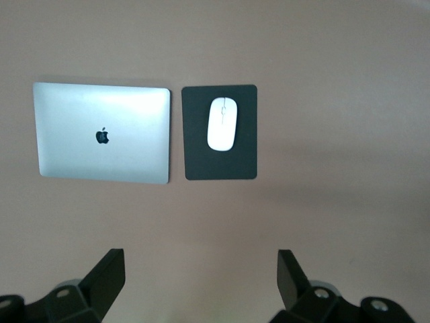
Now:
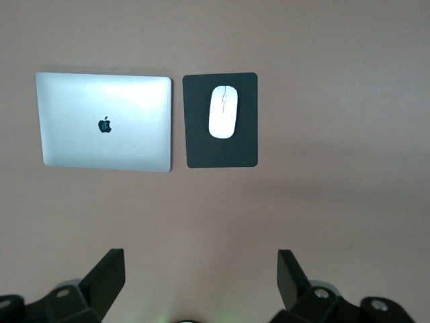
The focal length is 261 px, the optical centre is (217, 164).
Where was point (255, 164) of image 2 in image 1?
[254, 176]
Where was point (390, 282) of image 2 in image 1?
[391, 298]
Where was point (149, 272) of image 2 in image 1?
[146, 285]
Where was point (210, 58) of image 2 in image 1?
[209, 70]
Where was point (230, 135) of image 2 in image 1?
[229, 148]
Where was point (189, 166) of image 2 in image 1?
[187, 178]
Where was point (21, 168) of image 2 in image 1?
[16, 178]
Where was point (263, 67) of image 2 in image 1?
[262, 79]
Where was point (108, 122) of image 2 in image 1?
[105, 133]
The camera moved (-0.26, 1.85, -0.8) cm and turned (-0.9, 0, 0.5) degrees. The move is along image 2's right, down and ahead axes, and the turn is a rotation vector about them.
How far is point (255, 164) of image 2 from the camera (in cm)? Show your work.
In image 1: (254, 176)
Lens distortion: small
Without the rotation = (254, 176) rotated by (0.9, 0, -0.5) degrees = (254, 172)
Shift in y = 172 - 164 = 8 px, too small to triangulate
Depth ≈ 60.7 cm
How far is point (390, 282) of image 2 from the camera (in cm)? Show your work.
In image 1: (391, 298)
Lens distortion: small
Without the rotation = (391, 298) rotated by (0.9, 0, -0.5) degrees = (391, 291)
Shift in y = 291 - 282 = 9 px, too small to triangulate
Depth ≈ 65.7 cm
